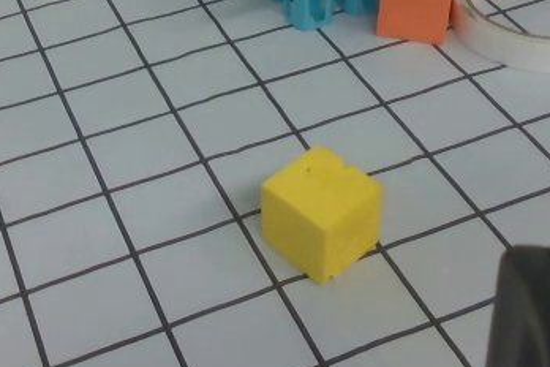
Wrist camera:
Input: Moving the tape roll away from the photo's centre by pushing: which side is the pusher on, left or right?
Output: left
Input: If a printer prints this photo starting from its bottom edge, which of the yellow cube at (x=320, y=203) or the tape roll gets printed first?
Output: the yellow cube
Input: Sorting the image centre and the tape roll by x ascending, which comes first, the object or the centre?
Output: the centre
